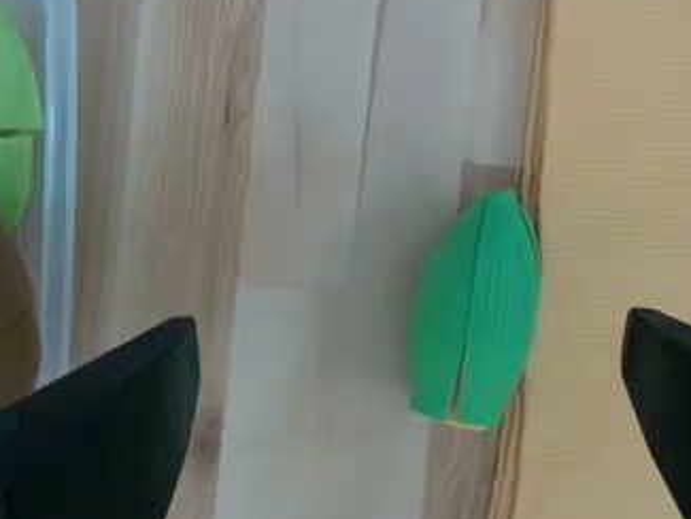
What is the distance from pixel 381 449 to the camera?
28.7 centimetres

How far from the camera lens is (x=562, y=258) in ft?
0.943

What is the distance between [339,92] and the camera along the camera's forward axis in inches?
10.34

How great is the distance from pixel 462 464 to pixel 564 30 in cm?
18.6

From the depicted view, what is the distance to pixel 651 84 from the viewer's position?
0.956 feet

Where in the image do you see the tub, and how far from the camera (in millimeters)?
(56, 71), 185 millimeters

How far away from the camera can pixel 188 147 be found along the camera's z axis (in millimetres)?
249

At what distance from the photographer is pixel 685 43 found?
0.294 m

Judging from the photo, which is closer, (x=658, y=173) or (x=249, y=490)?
(x=249, y=490)

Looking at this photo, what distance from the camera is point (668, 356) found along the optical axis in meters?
0.094

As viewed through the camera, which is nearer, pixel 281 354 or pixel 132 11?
pixel 132 11

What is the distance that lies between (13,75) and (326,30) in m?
0.113

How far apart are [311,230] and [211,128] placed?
0.054 meters

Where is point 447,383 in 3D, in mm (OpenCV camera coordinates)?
(36, 44, 249)

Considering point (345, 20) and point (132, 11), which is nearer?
point (132, 11)

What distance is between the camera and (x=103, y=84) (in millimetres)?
237

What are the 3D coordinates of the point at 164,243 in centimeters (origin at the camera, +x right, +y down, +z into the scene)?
(-6.6, -0.6, 25.1)

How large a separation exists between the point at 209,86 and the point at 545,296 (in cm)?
15.9
